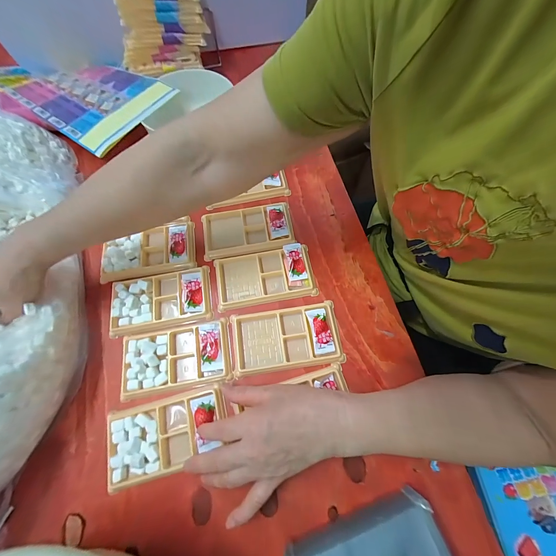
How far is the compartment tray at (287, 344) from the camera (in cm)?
32.0
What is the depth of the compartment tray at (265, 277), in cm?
35.2
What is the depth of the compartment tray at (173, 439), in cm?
28.6
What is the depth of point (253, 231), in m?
0.373
